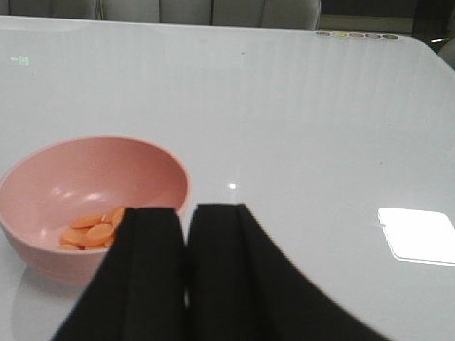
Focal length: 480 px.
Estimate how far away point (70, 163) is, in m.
0.388
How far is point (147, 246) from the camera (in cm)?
9.6
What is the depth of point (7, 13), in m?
1.136
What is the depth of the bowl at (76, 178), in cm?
36.2
